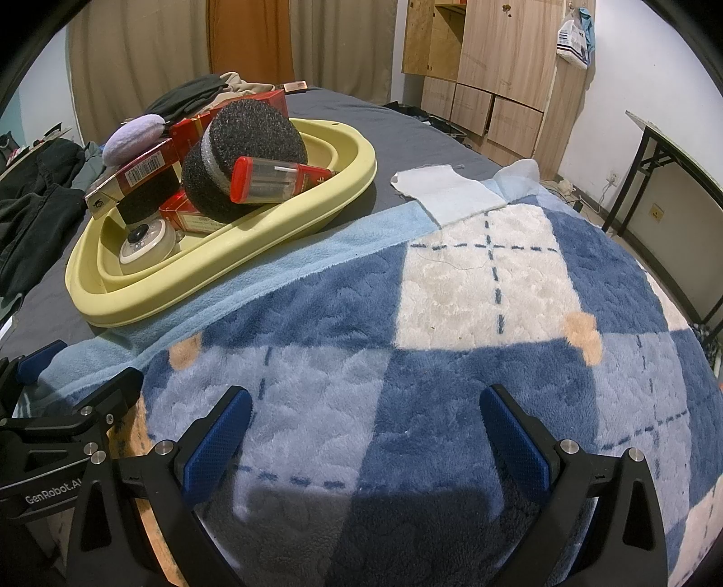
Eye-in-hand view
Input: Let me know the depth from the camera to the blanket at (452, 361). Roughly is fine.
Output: Around 4in
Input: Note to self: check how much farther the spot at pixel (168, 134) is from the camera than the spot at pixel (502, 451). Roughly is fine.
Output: Around 3in
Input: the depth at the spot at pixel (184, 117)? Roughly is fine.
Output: Around 14in
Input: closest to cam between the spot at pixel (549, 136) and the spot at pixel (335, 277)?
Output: The spot at pixel (335, 277)
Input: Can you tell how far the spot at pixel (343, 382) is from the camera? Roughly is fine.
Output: Around 4in
